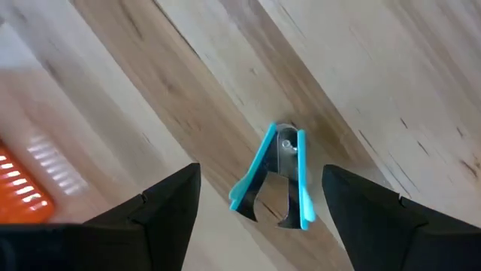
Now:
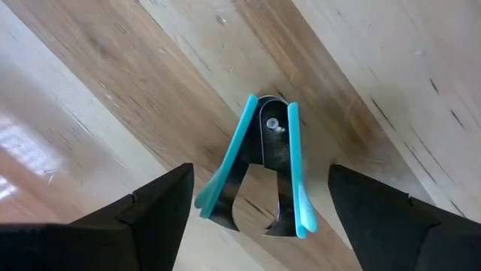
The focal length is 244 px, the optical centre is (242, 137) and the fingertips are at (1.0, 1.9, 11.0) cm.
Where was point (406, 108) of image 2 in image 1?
[385, 139]
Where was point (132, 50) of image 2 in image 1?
[191, 88]
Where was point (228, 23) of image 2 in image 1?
[258, 73]
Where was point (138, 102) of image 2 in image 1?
[190, 124]
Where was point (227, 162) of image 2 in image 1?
[252, 170]
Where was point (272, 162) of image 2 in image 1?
[285, 171]
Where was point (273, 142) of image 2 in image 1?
[286, 157]
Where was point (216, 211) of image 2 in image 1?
[242, 205]
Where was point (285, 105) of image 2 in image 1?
[296, 130]
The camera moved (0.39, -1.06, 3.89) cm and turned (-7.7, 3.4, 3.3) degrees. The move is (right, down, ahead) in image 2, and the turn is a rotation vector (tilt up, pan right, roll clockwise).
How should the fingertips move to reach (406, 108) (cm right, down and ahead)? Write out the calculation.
In image 1: (385, 139)
Lens distortion: small
Corrected for the turn = (385, 139) rotated by (7.7, -3.4, -3.3) degrees = (366, 99)
Parallax in x = 366 - 406 = -40 px
Pixels from centre = 366 - 242 = 124 px
Depth = (focal length × move right - pixels from centre × move ahead) / parallax = (244 × 0.39 - 124 × 3.89) / (-40) = (95.16 - 482.36) / (-40) = -387.2 / (-40) = 9.7 cm
Right of the camera = (x - centre x) × depth / focal length = (406 - 242) × 9.7 / 244 = 6.5 cm
Down from the camera = (y - centre y) × depth / focal length = (108 - 137) × 9.7 / 244 = -1.2 cm
From the fingertips = (right, down, depth) - fingertips = (6.5, -1.2, 9.7) - (1.0, 1.9, 11.0) = (5.5, -3.1, -1.3) cm
Between the fingers? no
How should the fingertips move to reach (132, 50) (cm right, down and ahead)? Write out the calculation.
In image 1: (191, 88)
Lens distortion: small
Corrected for the turn = (191, 88) rotated by (7.7, -3.4, -3.3) degrees = (170, 55)
Parallax in x = 170 - 132 = 38 px
Pixels from centre = 170 - 242 = -72 px
Depth = (focal length × move right - pixels from centre × move ahead) / parallax = (244 × 0.39 - (-72) × 3.89) / 38 = (95.16 - (-280.08)) / 38 = 375.24 / 38 = 9.9 cm
Right of the camera = (x - centre x) × depth / focal length = (132 - 242) × 9.9 / 244 = -4.5 cm
Down from the camera = (y - centre y) × depth / focal length = (50 - 137) × 9.9 / 244 = -3.5 cm
From the fingertips = (right, down, depth) - fingertips = (-4.5, -3.5, 9.9) - (1.0, 1.9, 11.0) = (-5.5, -5.4, -1.1) cm
Between the fingers? no
